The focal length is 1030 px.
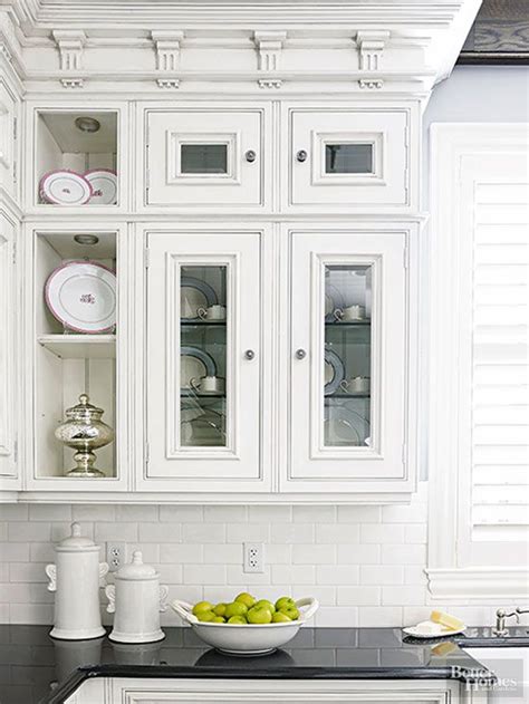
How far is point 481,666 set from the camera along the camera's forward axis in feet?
9.16

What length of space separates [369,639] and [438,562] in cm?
38

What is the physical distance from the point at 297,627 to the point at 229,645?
0.65 ft

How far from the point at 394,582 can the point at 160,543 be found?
0.78 m

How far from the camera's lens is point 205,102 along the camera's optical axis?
311cm

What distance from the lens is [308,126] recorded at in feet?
10.2

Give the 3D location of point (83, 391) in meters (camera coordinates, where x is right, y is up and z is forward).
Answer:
(-0.60, -0.13, 3.40)

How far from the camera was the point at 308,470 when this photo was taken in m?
3.07

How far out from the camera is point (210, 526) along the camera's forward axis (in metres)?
3.37

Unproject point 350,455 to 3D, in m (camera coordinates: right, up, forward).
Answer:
(0.26, -0.31, 3.07)

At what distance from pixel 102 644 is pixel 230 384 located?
861 mm

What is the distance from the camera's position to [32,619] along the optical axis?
335cm

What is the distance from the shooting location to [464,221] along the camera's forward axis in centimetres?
345

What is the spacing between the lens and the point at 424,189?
3455 millimetres

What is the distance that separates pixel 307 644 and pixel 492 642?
0.56 metres

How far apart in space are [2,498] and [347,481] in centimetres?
100

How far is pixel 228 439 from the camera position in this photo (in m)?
3.07

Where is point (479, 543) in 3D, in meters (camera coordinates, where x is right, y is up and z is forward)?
(0.71, -0.64, 3.40)
